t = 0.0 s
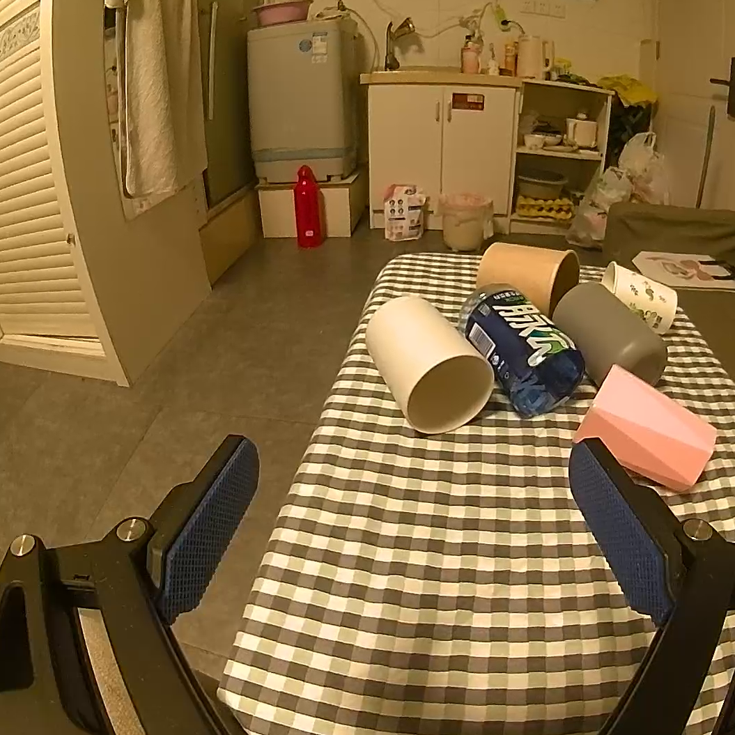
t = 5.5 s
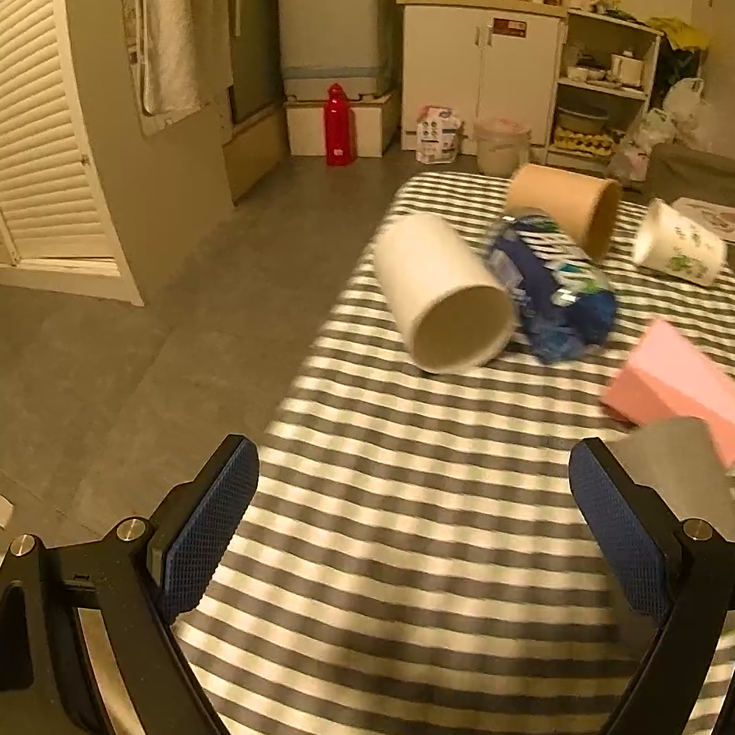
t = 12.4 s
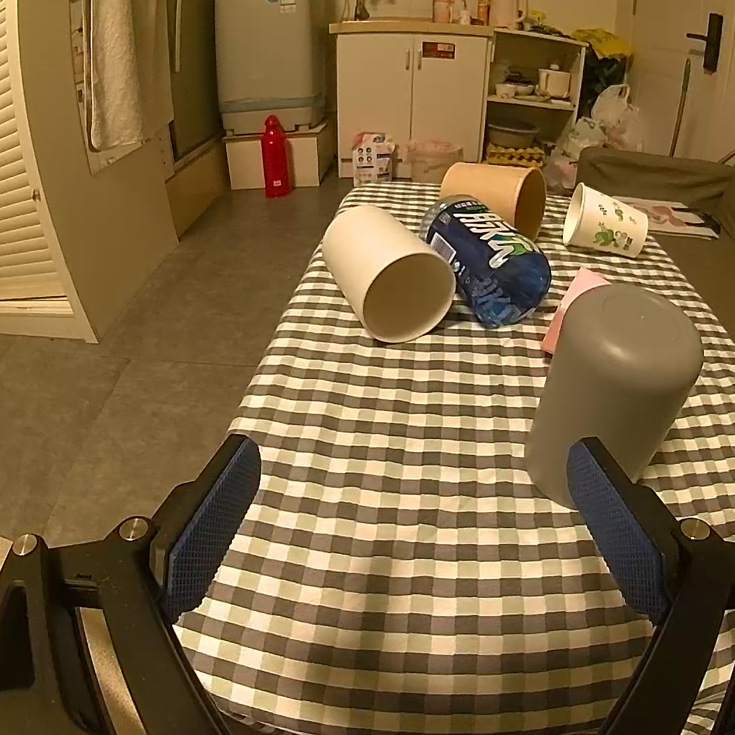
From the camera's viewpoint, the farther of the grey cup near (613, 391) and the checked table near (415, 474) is the checked table.
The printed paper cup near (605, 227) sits 40.1 cm from the camera.
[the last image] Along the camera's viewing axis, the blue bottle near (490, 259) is 28.8 cm out.
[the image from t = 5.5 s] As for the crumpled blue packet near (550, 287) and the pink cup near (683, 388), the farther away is the crumpled blue packet.
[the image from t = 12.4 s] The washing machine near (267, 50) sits 155.5 cm from the camera.
